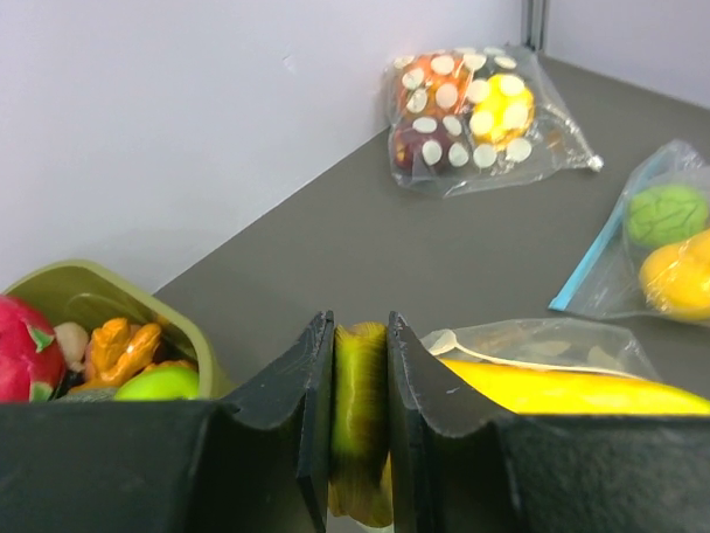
- distance the surface at column 610, row 26 to the surface at column 270, row 192: 545 mm
- depth order the surface at column 610, row 26 vs the surface at column 76, row 186 - farther: the surface at column 610, row 26
- the surface at column 192, row 219/the surface at column 8, row 122 farther from lens: the surface at column 192, row 219
- further back: the surface at column 275, row 333 or the surface at column 270, row 192: the surface at column 270, row 192
- distance from camera to the surface at column 319, row 186: 653 mm
- straight-line distance the surface at column 76, row 186 to the surface at column 8, row 122: 83 mm
